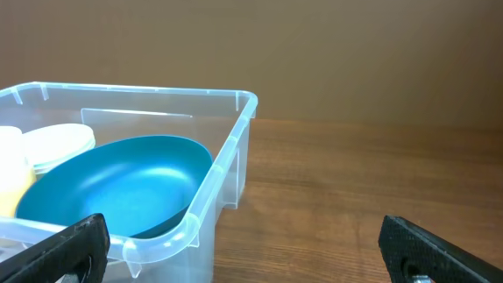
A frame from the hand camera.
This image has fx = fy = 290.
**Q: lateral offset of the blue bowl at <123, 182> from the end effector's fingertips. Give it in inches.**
6.8 in left.

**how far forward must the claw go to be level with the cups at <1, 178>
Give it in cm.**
The cups at <1, 178>: 16.6 cm.

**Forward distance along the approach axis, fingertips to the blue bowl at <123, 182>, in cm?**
Still 23.9 cm.

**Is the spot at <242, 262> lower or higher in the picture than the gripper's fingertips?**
The spot at <242, 262> is lower in the picture.

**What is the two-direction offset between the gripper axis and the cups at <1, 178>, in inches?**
Shift 10.1 in left and 3.9 in down.

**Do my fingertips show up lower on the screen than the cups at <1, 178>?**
Yes.

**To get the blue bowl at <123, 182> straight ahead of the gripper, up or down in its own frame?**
The gripper should go down.

